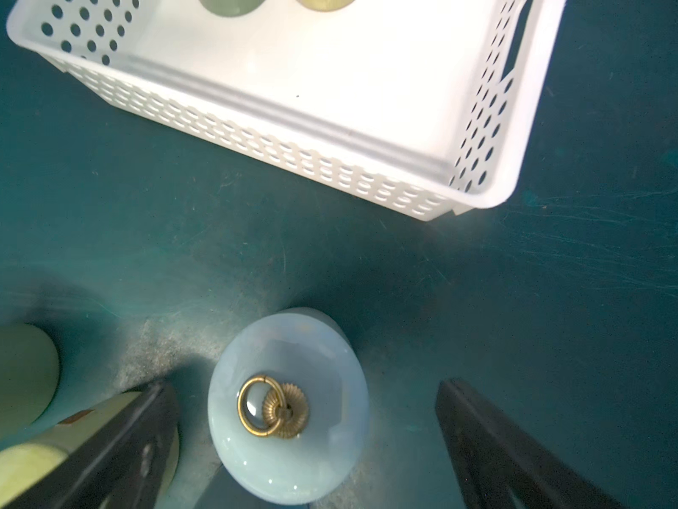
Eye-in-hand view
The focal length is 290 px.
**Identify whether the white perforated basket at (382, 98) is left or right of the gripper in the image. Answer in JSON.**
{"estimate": "right"}

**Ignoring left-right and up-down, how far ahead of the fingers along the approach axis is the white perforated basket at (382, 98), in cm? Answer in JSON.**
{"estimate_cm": 22}

